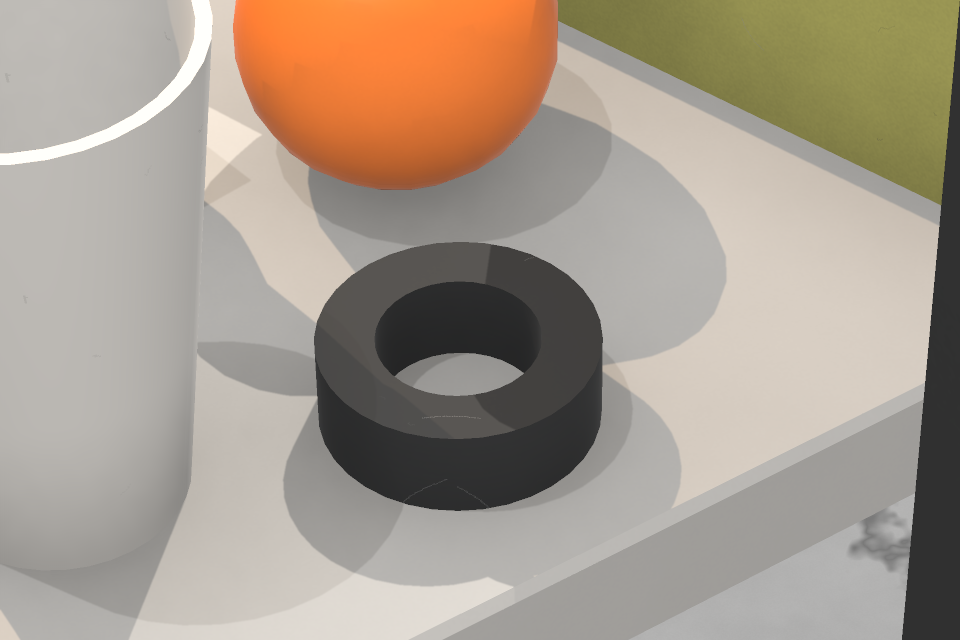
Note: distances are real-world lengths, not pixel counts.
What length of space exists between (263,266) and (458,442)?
8.2cm

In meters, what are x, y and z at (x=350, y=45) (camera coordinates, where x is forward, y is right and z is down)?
(0.747, -0.025, -0.054)

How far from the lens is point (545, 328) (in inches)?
28.73

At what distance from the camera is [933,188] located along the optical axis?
782mm

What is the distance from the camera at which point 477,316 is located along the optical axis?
0.746 meters

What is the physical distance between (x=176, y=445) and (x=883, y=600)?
1191 mm

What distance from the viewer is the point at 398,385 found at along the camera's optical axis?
2.358 ft

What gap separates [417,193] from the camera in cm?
78.8

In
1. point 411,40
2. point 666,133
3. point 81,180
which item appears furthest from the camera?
point 666,133

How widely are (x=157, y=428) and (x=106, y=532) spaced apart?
0.024m

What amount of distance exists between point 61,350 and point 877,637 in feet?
4.003

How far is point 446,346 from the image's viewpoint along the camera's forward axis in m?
0.751

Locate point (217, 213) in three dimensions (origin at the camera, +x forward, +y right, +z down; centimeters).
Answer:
(78.4, -5.4, -2.2)

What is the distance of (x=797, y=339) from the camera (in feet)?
2.475

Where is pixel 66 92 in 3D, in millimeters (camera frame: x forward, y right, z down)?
(701, -76, -42)

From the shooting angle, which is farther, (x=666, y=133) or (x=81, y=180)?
(x=666, y=133)

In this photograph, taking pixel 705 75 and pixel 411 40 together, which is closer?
pixel 411 40

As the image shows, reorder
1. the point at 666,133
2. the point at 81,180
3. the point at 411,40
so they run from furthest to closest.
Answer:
the point at 666,133, the point at 411,40, the point at 81,180

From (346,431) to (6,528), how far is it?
67 millimetres

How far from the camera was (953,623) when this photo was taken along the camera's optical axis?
32.1 cm

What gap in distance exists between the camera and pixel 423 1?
747 millimetres

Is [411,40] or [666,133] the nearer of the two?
[411,40]

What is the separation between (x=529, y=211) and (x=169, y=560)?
119mm
